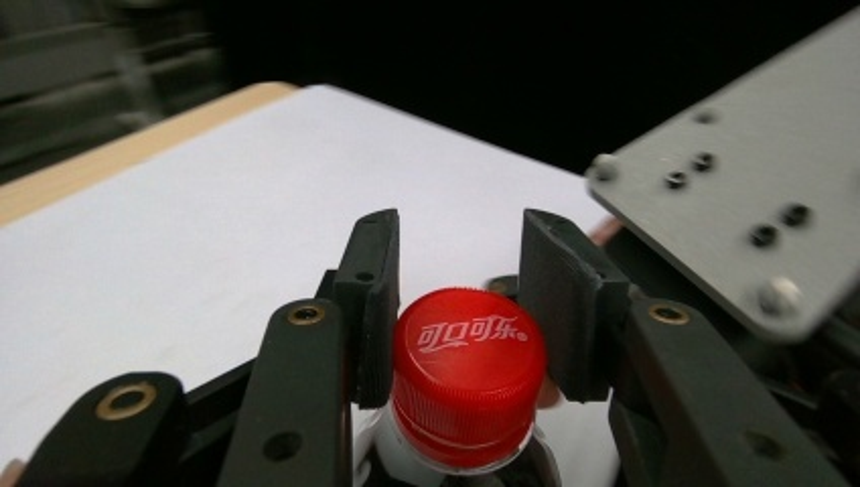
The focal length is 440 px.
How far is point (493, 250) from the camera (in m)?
0.40
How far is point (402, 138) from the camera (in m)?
0.53
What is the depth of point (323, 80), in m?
1.29
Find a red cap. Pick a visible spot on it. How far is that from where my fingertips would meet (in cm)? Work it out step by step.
Where the fingertips would meet: at (469, 251), depth ≈ 11.2 cm
Red cap: at (469, 354), depth ≈ 9.2 cm
Ahead = object depth − fingertip depth = 9.2 − 11.2 = -2.0 cm
Right of the fingertips ≈ -0.2 cm
Down from the fingertips ≈ 2.1 cm
Straight-line distance = √(ahead² + right² + down²) = √((-2.0)² + (-0.2)² + 2.1²) = 2.9 cm
